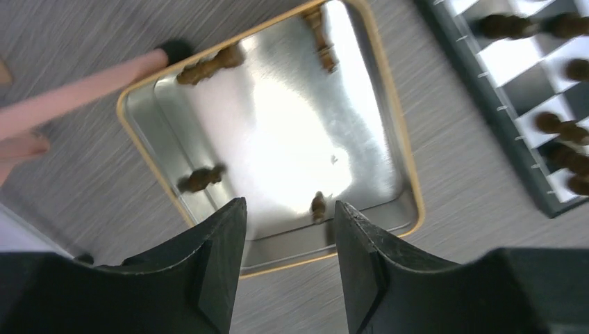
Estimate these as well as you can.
When point [103, 280] and point [322, 162] are compared by camera distance, the farther is point [322, 162].
As far as I can tell, point [560, 205] is 0.26 meters from the camera.
From the lens, point [345, 167] is about 0.28 meters away.
The image puts point [219, 179] at a depth of 0.28 meters.
Relative to the camera, point [472, 217] sits at a depth of 0.29 meters.
Taking depth into account, point [219, 179] and point [103, 280] are 0.24 meters apart.
